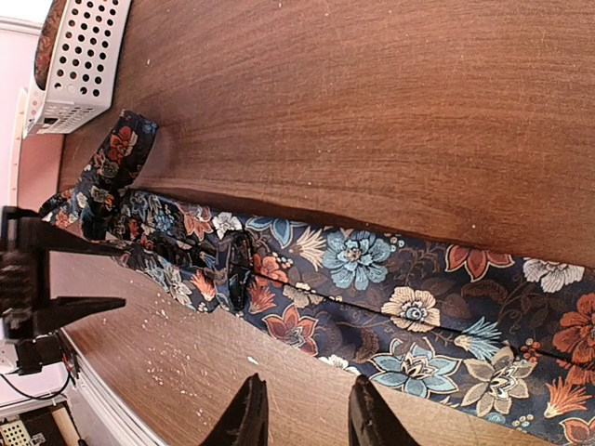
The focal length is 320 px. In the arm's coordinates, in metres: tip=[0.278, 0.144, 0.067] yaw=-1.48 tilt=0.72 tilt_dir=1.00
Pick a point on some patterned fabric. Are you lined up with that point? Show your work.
Patterned fabric: at (480, 332)
Where the gripper would land if it went straight down: (369, 341)
Gap right in the picture ≈ 0.048 m
Gap up in the picture ≈ 0.009 m
Picture right, in the arm's axes = (cos(yaw), sin(yaw)) = (cos(-1.48), sin(-1.48)) = (0.091, -0.996)
Picture up, in the arm's axes = (-sin(yaw), cos(yaw)) = (0.996, 0.091)
Move = gap right · picture right + gap up · picture up = 0.048 · (0.091, -0.996) + 0.009 · (0.996, 0.091) = (0.013, -0.047) m
Goal = tip + move = (0.278, 0.144) + (0.013, -0.047) = (0.291, 0.097) m
Distance to move = √(0.013² + (-0.047)²) = 0.049 m
Lined up (within 0.02 m)? 0.049 ≥ 0.02, so no
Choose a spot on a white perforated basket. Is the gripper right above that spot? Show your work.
White perforated basket: at (79, 88)
Where the gripper would land if it went straight down: (369, 341)
Gap right in the picture ≈ -0.283 m
Gap up in the picture ≈ 0.199 m
Picture right, in the arm's axes = (cos(yaw), sin(yaw)) = (cos(-1.48), sin(-1.48)) = (0.091, -0.996)
Picture up, in the arm's axes = (-sin(yaw), cos(yaw)) = (0.996, 0.091)
Move = gap right · picture right + gap up · picture up = -0.283 · (0.091, -0.996) + 0.199 · (0.996, 0.091) = (0.172, 0.300) m
Goal = tip + move = (0.278, 0.144) + (0.172, 0.300) = (0.450, 0.444) m
Distance to move = √(0.172² + 0.300²) = 0.346 m
Lined up (within 0.02 m)? 0.346 ≥ 0.02, so no
